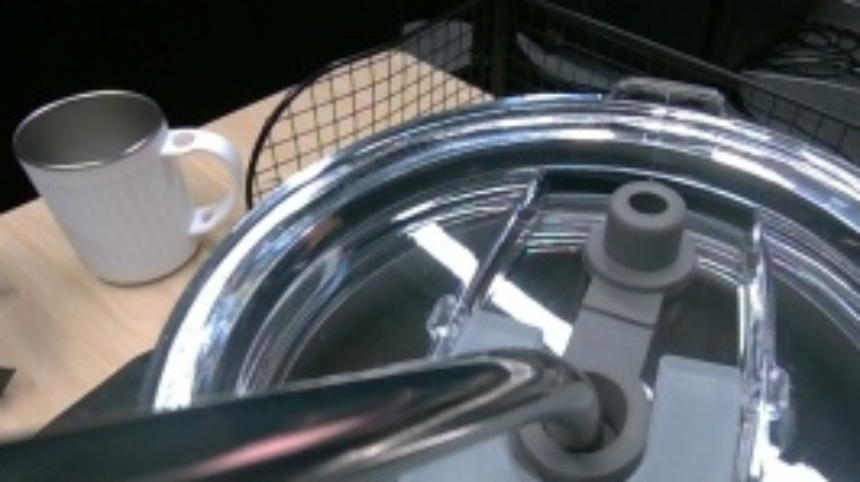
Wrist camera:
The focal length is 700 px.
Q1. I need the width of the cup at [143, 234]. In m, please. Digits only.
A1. 0.103

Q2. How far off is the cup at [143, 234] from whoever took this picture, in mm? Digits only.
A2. 444

